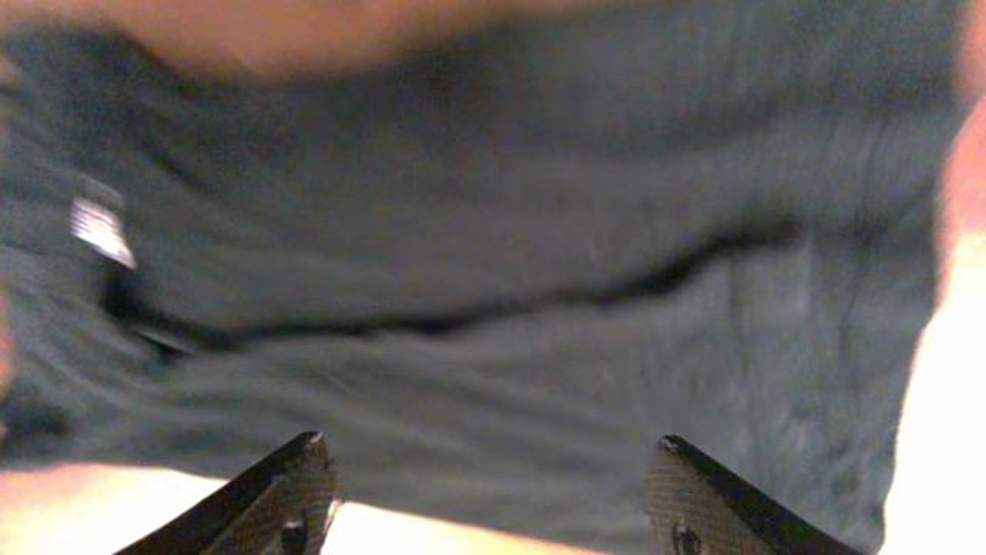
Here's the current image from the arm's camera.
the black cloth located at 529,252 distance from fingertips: 5.7 in
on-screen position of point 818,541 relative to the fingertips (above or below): below
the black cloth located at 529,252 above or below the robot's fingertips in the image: above
